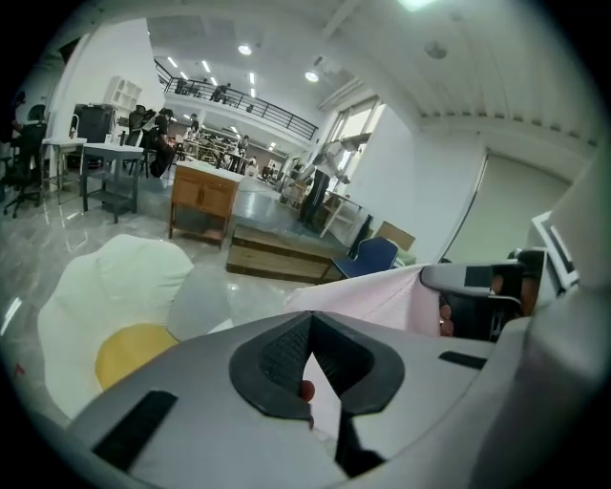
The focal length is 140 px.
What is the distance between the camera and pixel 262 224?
1.745 metres

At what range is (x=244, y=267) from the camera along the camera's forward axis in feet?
3.943

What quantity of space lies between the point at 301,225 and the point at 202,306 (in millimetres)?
1982

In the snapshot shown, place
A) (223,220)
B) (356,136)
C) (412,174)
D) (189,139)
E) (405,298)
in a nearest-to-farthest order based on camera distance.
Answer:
(405,298) < (223,220) < (412,174) < (189,139) < (356,136)

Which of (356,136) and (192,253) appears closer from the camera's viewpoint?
(192,253)

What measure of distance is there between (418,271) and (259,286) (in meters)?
1.233

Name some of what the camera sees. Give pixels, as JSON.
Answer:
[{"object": "fabric", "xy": [382, 297]}]

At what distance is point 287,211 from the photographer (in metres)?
2.836

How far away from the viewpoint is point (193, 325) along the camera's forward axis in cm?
43.2

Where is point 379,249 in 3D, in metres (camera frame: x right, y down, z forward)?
(0.716, 0.074, 1.368)

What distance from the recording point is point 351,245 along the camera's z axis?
2.387 meters

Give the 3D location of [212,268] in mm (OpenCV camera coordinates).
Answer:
(-826, 228, 1097)

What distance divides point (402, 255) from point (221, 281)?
5.435 feet

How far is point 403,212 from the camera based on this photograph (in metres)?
1.795

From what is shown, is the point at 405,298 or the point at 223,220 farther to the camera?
the point at 223,220

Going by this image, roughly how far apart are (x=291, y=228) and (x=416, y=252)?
1.675 meters

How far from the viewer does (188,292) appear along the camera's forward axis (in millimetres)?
463

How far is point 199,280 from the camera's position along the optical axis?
502mm
